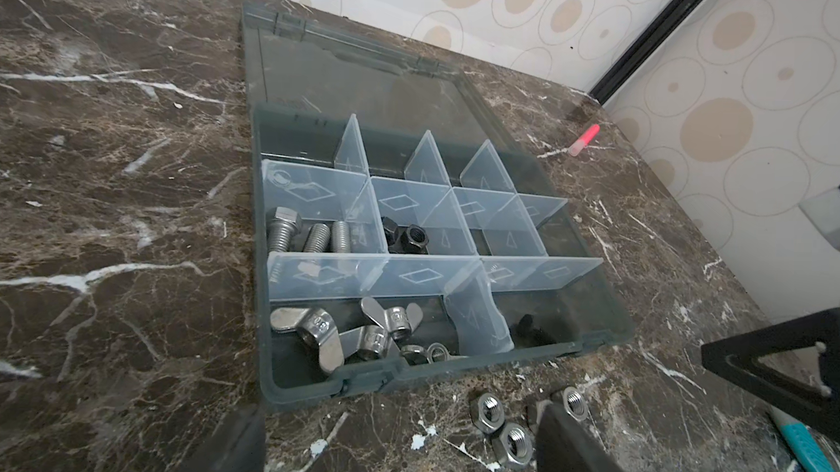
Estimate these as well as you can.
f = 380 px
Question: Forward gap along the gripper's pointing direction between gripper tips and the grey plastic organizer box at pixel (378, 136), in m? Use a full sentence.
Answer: Projected onto the approach axis, the distance from the fingertips to the grey plastic organizer box at pixel (378, 136) comes to 0.26 metres.

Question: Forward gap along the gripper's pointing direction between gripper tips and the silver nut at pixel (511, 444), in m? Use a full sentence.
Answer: Projected onto the approach axis, the distance from the fingertips to the silver nut at pixel (511, 444) comes to 0.10 metres.

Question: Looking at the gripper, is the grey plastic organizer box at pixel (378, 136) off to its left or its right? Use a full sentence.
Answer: From the hand's current position, the grey plastic organizer box at pixel (378, 136) is to the left.

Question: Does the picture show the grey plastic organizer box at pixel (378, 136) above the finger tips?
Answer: Yes.

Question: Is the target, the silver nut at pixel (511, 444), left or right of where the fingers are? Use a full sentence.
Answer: Relative to the end effector, the silver nut at pixel (511, 444) falls on the right.

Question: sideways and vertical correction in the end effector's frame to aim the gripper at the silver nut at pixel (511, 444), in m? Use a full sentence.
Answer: In the gripper's own frame, pointing the fingers straight at the silver nut at pixel (511, 444) calls for a shift of 0.08 metres right and 0.16 metres down.

